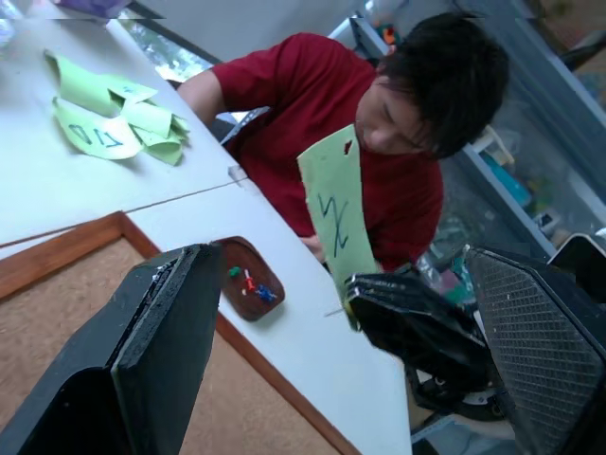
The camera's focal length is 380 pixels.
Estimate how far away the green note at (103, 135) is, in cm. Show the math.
Physical size ~ 8.7 cm
Endpoints: (58, 122), (141, 146)
Size in the image = sqrt((141 - 58)**2 + (146 - 122)**2) = 86 px
Distance = focal length * physical size / size in the image = 380 * 8.7 / 86 = 38.4 cm
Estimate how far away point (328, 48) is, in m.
0.761
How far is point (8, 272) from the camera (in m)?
0.184
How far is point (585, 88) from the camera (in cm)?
107.5
